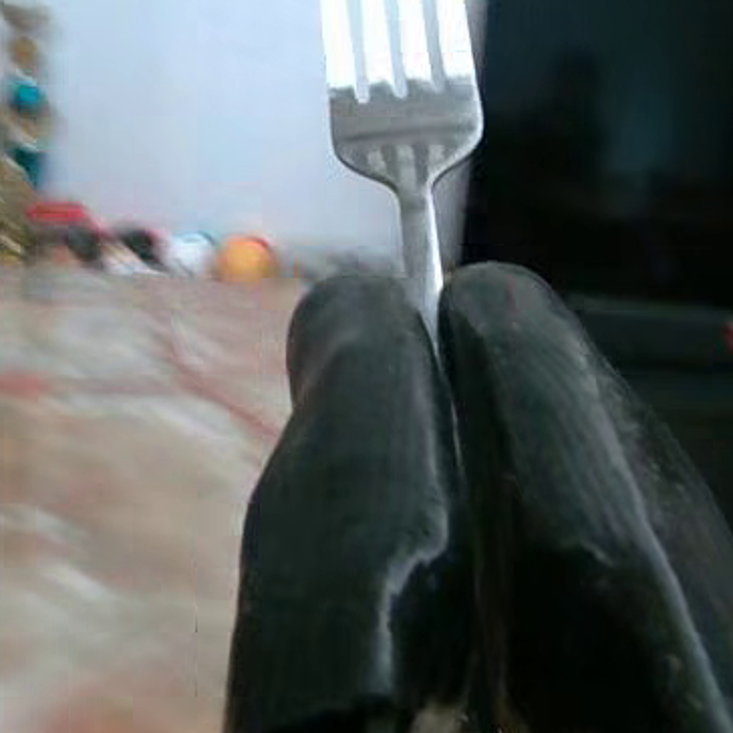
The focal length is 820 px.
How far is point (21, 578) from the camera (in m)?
0.35
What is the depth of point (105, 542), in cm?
37.7
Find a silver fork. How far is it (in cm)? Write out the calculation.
Pixel: (409, 115)
Edge pixels: (331, 114), (478, 101)
Size in the image = √((478 − 331)² + (114 − 101)²) = 148 px
Real size ≈ 2.1 cm
Distance = focal length × real size / size in the image = 820 × 2.1 / 148 = 11.6 cm
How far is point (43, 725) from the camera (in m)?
0.27
